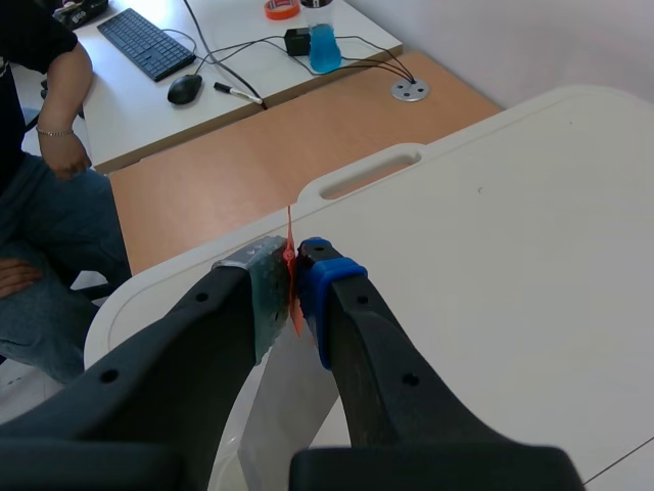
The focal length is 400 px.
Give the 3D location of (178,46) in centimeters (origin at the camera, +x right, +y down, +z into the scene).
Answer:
(-36.8, -46.7, 94.0)

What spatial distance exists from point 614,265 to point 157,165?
0.726 metres

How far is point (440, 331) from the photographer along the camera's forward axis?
0.273m

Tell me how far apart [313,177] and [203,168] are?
20.8 centimetres

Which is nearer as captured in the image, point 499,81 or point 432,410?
point 432,410

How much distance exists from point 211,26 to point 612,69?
902 millimetres

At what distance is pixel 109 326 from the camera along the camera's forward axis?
305 mm

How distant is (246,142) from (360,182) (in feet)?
1.434

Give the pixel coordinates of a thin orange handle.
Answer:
[289, 232]

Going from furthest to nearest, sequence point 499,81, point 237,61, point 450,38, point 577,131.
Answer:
point 237,61, point 450,38, point 499,81, point 577,131

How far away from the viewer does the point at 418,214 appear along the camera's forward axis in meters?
0.330

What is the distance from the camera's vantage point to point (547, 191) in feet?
1.077

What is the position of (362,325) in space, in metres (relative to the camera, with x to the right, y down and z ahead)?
(0.006, 0.016, 0.080)

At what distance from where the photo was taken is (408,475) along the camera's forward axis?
4.0 cm

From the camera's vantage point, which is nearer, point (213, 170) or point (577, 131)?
point (577, 131)

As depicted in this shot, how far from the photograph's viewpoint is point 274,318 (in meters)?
0.120

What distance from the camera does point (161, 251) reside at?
63.1 centimetres

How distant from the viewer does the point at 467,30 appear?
2.345 ft
